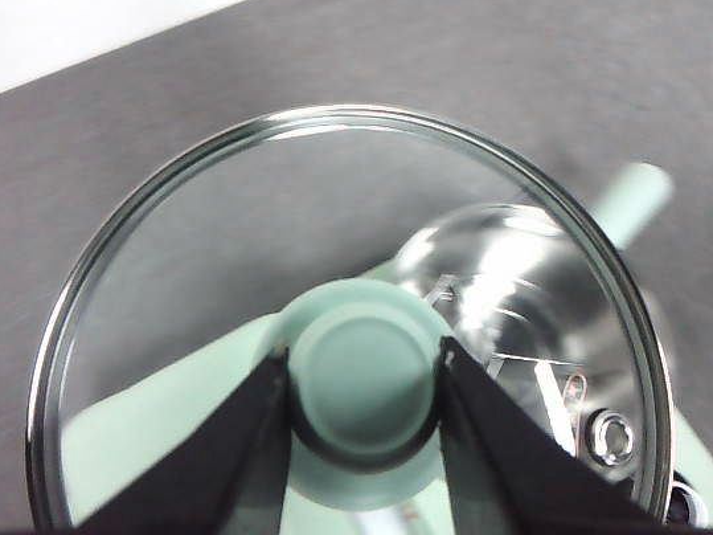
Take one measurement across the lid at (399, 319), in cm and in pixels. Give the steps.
Real size ≈ 15.2 cm
Edge pixels: (52, 319), (647, 319)
Apparent size = 647 − 52 = 595 px
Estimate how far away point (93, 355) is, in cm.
45.6
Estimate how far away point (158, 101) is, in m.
0.541
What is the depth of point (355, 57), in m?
0.573
